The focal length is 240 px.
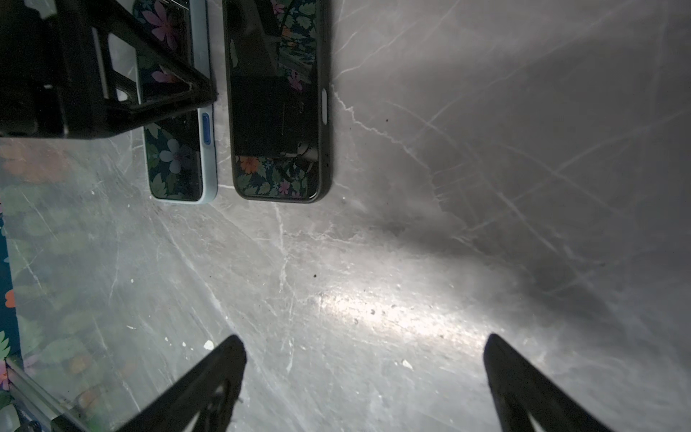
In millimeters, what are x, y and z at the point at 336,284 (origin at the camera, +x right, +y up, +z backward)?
(-15, -46, -154)

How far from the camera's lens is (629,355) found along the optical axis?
101 mm

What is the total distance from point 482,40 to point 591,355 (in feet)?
0.463

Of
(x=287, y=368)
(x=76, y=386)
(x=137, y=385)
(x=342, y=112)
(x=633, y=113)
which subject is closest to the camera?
(x=633, y=113)

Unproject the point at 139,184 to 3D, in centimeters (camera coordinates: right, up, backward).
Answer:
(-21.3, 2.2, -23.1)

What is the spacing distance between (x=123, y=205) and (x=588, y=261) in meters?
0.368

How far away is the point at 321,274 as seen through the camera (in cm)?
15.8

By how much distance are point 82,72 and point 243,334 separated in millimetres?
175

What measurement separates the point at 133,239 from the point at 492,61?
33.2cm

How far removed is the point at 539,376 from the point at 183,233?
0.826 ft

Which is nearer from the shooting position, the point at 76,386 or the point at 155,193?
the point at 155,193

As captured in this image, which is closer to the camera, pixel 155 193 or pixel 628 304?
pixel 628 304

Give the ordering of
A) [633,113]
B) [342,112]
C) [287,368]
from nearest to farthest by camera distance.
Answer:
[633,113] < [342,112] < [287,368]

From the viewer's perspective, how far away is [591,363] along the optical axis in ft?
0.350

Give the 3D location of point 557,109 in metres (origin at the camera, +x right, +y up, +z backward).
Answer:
(0.084, 0.040, -0.103)

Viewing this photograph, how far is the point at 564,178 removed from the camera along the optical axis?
0.342 feet

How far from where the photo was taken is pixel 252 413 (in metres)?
0.197

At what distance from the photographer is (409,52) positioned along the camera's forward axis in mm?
124

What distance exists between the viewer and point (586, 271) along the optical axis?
0.342 feet

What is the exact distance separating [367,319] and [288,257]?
0.218ft

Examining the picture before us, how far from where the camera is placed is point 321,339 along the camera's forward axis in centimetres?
16.3

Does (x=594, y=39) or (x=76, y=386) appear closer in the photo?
(x=594, y=39)

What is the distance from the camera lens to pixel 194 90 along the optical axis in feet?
0.539
